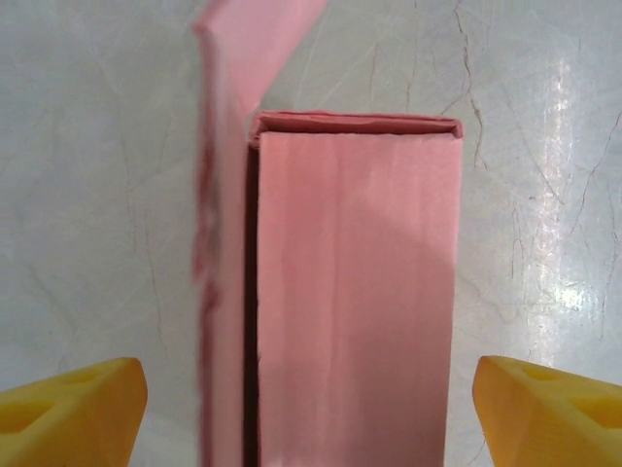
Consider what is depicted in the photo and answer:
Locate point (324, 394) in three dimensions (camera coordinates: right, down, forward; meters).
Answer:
(0.004, 0.032, 0.076)

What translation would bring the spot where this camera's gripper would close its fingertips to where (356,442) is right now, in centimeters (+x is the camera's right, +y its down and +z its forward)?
(0.9, 0.7, -1.7)

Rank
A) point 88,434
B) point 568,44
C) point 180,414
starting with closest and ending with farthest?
point 88,434
point 568,44
point 180,414

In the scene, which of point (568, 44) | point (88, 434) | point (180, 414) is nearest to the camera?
point (88, 434)

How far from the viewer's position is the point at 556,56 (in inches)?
6.48

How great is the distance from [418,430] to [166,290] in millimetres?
142

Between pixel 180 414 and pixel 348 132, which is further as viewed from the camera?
pixel 180 414

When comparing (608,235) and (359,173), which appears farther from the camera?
(608,235)

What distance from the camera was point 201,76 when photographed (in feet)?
0.578

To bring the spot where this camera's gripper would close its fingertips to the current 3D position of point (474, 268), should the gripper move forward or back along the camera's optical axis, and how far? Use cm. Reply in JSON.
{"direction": "forward", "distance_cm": 8.1}

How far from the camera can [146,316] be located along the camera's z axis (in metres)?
0.187

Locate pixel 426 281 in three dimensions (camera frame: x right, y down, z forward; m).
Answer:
(0.023, 0.009, 0.073)

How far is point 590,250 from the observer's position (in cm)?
16.9

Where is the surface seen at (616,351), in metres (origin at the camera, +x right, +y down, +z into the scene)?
(0.142, 0.053, 0.172)

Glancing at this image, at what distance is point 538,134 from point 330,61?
0.098m

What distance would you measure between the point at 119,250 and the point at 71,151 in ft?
0.174

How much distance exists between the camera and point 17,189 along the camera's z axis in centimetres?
18.7

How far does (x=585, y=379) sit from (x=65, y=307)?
0.210 metres

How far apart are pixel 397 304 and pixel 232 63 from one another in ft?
0.479

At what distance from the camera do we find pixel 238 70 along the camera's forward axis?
0.573ft

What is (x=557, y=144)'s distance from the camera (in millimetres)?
167

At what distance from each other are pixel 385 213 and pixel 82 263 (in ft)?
0.561

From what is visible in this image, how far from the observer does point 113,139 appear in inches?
7.14

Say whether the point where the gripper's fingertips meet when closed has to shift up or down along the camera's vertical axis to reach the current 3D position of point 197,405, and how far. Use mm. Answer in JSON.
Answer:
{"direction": "down", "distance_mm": 49}

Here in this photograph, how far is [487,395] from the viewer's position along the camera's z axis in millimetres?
88

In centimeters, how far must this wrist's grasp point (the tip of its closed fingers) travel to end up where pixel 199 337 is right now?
10.7

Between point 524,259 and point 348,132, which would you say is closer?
point 348,132
